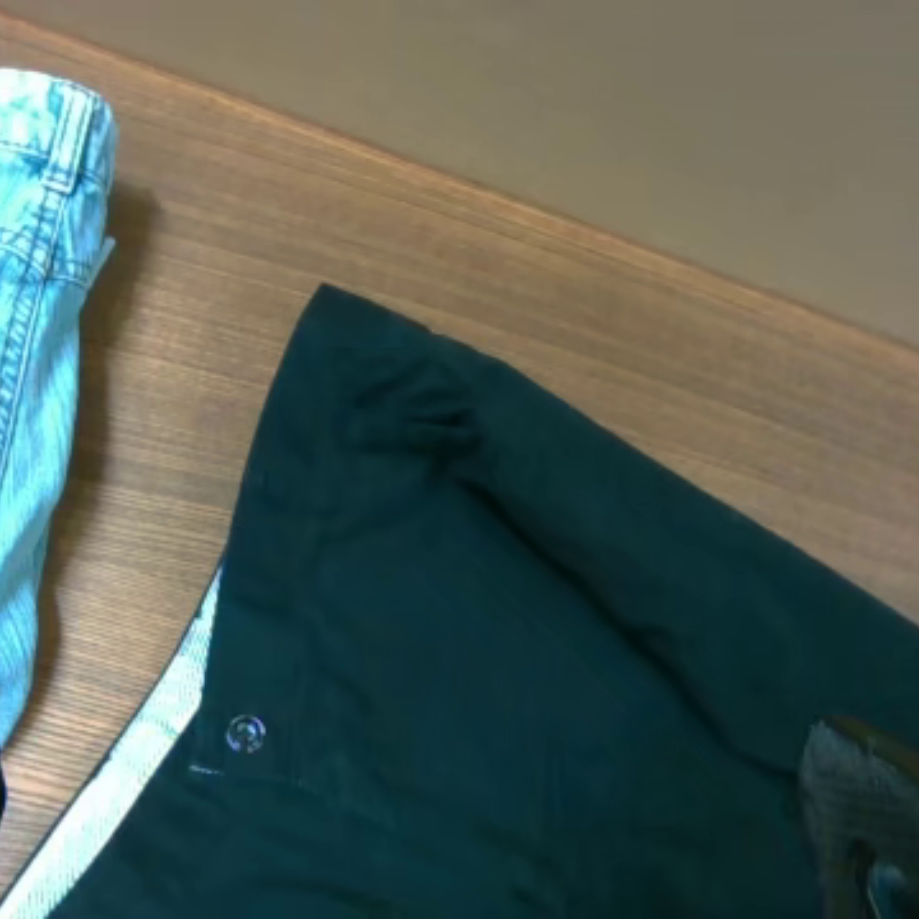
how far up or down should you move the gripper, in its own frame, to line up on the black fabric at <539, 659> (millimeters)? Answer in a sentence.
In the gripper frame, the vertical correction needed to align with the black fabric at <539, 659> is 188 millimeters down.

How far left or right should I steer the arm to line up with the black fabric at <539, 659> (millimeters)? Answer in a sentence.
The sideways correction needed to align the end effector with the black fabric at <539, 659> is 64 millimeters to the right.

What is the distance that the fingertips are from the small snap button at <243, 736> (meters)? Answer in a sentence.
Distance from the claw tips to the small snap button at <243, 736> is estimated at 0.273 meters.

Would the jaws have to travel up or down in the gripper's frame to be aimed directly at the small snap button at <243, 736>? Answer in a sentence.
In the tool frame, pointing straight at the small snap button at <243, 736> requires the gripper to move down.

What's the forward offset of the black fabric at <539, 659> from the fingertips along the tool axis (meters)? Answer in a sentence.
Ignoring sideways offset, the black fabric at <539, 659> is ahead of the fingertips along the tool axis by 0.245 meters.

